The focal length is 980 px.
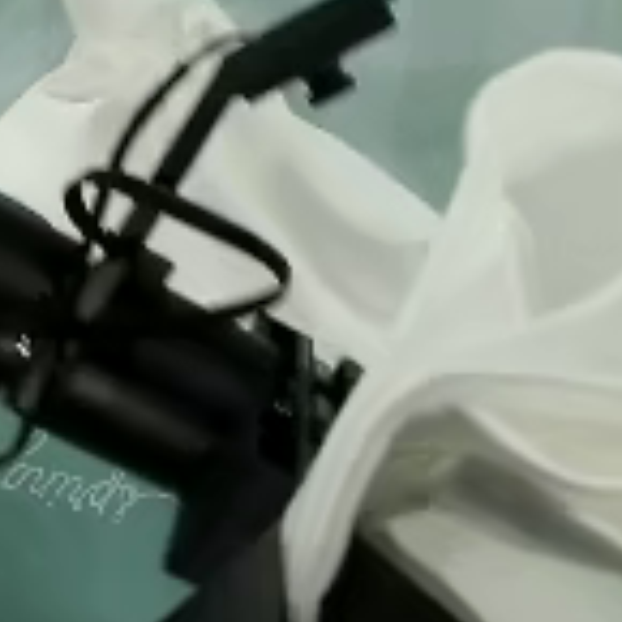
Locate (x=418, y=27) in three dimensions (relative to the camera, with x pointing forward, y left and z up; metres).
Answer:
(0.464, -0.050, 0.131)

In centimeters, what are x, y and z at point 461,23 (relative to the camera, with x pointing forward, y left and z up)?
(45.2, -6.8, 13.0)

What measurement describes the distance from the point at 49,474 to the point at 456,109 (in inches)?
11.54

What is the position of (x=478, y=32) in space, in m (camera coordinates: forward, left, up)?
(0.448, -0.075, 0.125)

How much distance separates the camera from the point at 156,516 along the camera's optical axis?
498 millimetres

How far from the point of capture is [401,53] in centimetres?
46.6

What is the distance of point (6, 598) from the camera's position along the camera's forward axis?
1.787ft

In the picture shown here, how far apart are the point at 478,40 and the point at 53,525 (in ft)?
1.095

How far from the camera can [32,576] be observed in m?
0.537

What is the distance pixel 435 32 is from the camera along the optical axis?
45.9 cm

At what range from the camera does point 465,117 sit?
1.460ft

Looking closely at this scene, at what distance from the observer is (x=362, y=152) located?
0.470m

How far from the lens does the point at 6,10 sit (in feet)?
1.978

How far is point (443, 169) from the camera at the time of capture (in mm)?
446

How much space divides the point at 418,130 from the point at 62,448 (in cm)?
25.8
